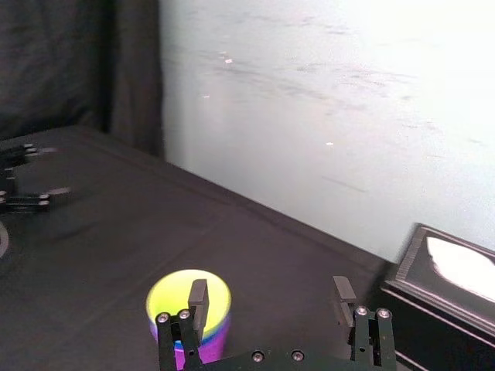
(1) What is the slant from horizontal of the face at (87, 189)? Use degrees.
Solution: ~0 degrees
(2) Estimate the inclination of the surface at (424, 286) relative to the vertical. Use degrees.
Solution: ~89 degrees
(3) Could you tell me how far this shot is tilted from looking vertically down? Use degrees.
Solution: ~59 degrees
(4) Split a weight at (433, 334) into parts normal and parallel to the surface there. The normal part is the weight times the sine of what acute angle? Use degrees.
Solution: ~1 degree
